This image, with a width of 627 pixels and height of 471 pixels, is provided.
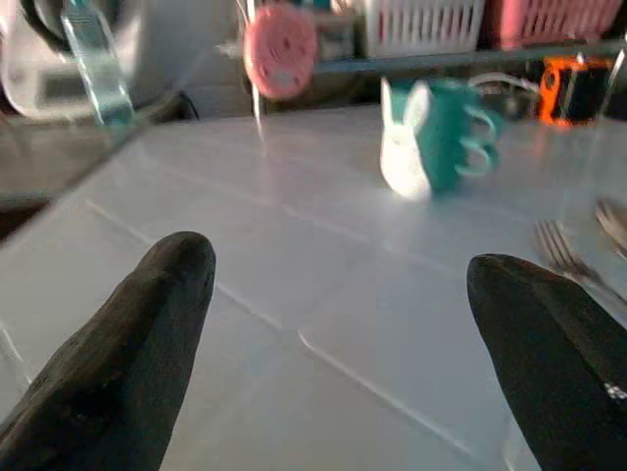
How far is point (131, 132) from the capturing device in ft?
2.322

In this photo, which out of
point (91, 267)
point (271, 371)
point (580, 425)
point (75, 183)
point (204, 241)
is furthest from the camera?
point (75, 183)

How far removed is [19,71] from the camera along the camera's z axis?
0.821 meters

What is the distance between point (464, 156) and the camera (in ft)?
1.115

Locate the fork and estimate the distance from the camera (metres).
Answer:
(567, 258), 0.272 metres

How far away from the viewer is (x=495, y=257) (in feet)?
0.318

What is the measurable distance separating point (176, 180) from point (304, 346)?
1.063 feet

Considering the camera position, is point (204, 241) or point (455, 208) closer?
point (204, 241)

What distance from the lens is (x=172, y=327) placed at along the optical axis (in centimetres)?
7.5

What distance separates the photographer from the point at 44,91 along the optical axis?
80.7cm

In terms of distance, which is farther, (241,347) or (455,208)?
(455,208)

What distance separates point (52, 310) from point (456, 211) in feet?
1.021

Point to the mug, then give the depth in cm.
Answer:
(437, 146), 33.6 cm

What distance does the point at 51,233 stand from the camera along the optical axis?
35.9 cm

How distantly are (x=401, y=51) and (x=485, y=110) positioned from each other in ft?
1.651

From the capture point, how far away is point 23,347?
0.734 ft

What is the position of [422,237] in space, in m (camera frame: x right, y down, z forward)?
(0.080, 0.002, 0.309)

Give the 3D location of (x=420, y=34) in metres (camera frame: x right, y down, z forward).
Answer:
(0.189, -0.371, 0.740)

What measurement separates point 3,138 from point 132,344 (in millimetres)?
891
